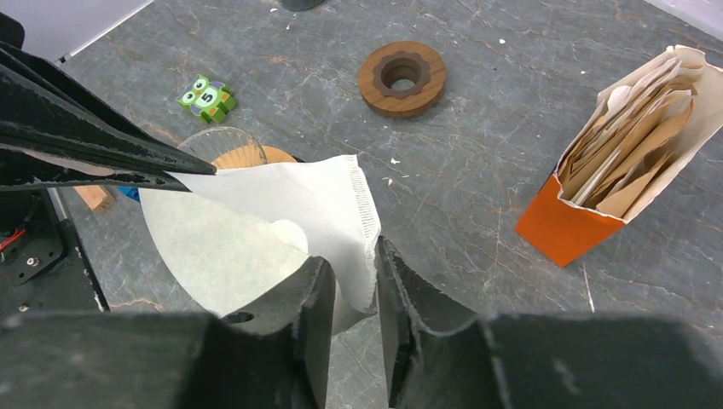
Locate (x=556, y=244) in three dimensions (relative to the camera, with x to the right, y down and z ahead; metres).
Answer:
(0.165, 0.033, 0.309)

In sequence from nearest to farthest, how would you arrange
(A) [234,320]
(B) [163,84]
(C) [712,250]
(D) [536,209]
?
(A) [234,320] → (D) [536,209] → (C) [712,250] → (B) [163,84]

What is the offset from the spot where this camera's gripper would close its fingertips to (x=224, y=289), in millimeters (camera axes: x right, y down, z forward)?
(-63, 23, 26)

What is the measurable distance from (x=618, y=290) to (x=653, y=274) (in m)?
0.034

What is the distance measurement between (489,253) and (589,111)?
19.2 cm

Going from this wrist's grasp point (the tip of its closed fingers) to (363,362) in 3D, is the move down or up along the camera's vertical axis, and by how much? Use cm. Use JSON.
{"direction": "down", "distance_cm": 12.9}

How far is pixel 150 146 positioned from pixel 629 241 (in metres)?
0.388

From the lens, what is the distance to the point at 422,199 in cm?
38.8

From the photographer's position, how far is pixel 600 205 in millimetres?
231

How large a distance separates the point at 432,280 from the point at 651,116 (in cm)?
21.7

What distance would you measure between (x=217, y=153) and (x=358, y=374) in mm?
232

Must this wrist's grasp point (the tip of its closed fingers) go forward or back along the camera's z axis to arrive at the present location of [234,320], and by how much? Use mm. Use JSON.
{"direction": "back", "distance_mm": 79}

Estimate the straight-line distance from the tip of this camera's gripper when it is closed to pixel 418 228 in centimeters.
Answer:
23.7

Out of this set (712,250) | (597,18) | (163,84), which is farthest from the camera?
(163,84)

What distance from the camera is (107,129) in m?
0.116

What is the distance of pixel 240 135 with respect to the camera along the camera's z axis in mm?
278

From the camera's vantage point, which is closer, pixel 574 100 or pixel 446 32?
pixel 574 100

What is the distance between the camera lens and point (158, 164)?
13.0 centimetres

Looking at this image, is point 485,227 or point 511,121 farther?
point 511,121

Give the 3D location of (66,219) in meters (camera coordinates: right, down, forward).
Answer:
(-0.372, 0.017, 0.463)

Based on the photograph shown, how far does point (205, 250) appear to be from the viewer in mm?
177

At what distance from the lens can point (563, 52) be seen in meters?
0.422

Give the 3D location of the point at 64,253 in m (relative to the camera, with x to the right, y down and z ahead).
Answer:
(-0.355, 0.057, 0.439)

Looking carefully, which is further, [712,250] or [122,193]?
[122,193]

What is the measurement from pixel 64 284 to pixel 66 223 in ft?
0.263

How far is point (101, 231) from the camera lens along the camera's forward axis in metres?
0.448

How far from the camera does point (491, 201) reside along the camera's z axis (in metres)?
0.374
